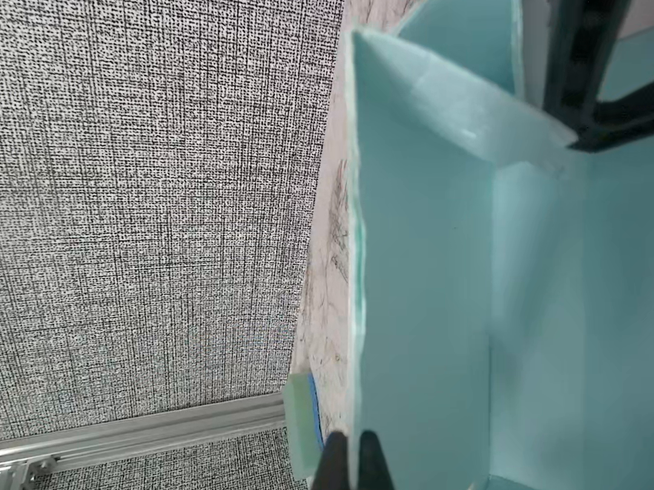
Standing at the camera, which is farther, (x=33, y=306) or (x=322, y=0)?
(x=33, y=306)

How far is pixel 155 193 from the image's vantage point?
50.5cm

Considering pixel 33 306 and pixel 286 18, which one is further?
pixel 33 306

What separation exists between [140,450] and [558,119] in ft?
2.49

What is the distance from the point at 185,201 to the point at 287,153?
0.462ft

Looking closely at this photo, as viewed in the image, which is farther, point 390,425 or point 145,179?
point 145,179

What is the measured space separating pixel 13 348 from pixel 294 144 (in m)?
0.44

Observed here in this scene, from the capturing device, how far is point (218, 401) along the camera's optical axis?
726 millimetres

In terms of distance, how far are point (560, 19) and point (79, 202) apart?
0.53 metres

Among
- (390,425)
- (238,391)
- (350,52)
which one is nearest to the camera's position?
(350,52)

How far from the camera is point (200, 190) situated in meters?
0.52

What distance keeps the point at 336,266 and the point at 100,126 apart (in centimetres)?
29.3

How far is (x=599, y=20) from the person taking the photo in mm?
63

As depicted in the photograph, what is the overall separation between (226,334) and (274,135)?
31.3 cm

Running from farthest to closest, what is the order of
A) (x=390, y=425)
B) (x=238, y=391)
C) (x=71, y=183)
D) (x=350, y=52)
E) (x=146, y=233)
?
(x=238, y=391), (x=146, y=233), (x=71, y=183), (x=390, y=425), (x=350, y=52)

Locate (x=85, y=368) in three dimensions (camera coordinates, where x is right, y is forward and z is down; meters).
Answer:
(-0.343, 0.607, 0.163)

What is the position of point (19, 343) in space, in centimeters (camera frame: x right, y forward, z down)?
(-39.5, 55.2, 11.7)

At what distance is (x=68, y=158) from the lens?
45.4cm

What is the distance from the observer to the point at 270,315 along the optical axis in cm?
65.6

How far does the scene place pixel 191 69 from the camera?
44.1cm

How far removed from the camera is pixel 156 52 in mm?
424

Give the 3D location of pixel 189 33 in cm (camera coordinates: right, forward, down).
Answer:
(-14.2, 42.2, -20.7)

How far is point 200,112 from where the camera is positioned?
0.47m
